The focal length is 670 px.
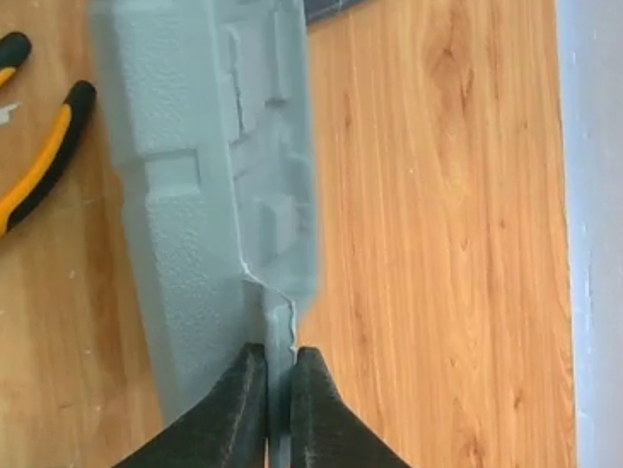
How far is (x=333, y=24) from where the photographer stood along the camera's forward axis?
438 millimetres

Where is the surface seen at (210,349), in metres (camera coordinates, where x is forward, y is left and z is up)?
(0.149, 0.023, -0.026)

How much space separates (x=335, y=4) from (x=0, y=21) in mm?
191

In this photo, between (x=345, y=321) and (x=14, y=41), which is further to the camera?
(x=345, y=321)

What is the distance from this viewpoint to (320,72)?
0.429 meters

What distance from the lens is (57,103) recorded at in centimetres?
32.5

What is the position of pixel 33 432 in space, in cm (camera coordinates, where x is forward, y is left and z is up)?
(31.0, 13.3, -9.5)

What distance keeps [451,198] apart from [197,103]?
395 mm

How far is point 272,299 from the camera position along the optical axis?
0.139m

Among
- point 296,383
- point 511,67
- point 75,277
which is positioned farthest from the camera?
point 511,67

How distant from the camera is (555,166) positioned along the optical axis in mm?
597

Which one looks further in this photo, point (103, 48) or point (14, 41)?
point (14, 41)

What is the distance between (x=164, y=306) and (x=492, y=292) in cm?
43.1

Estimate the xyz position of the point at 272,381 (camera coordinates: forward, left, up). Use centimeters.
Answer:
(12.9, 0.8, -2.9)

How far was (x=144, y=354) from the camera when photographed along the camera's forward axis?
13.69 inches

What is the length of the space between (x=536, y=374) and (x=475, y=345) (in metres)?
0.091

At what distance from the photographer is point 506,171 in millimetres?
552

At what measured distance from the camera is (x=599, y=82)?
0.597 m

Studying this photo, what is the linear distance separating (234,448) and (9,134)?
270 millimetres

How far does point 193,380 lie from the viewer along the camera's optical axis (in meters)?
0.150

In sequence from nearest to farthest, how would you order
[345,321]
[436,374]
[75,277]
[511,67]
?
[75,277] < [345,321] < [436,374] < [511,67]

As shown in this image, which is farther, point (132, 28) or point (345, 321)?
point (345, 321)

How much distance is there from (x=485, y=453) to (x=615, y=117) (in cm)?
31.3
